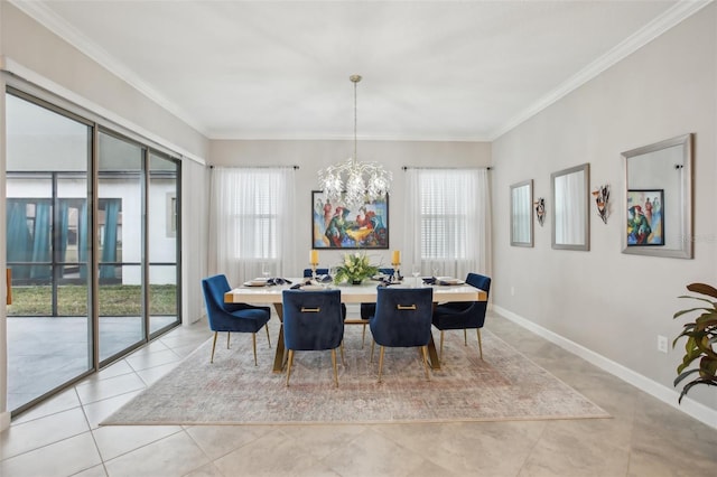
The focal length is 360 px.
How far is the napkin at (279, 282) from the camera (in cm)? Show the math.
Edge pixels: (266, 282), (291, 281)
Actual span ≈ 25.6 cm
Span in pixels = √((291 - 266)² + (282 - 281)²) = 25 px
Depth = focal length · actual span / span in pixels = 360 · 25.6 / 25 = 368.6 cm
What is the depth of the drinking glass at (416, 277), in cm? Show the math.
Edge pixels: (415, 264), (418, 287)
Actual span ≈ 25.1 cm
Span in pixels = √((418 - 415)² + (287 - 264)²) = 23 px
Depth = focal length · actual span / span in pixels = 360 · 25.1 / 23 = 392.9 cm
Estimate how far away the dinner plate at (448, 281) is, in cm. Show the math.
Edge pixels: (436, 280), (464, 280)
Actual span ≈ 28.0 cm
Span in pixels = 464 - 436 = 28 px
Depth = focal length · actual span / span in pixels = 360 · 28.0 / 28 = 360.0 cm
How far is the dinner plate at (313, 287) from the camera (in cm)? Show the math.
Edge pixels: (300, 288), (327, 287)
Actual span ≈ 24.7 cm
Span in pixels = √((327 - 300)² + (288 - 287)²) = 27 px
Depth = focal length · actual span / span in pixels = 360 · 24.7 / 27 = 329.3 cm
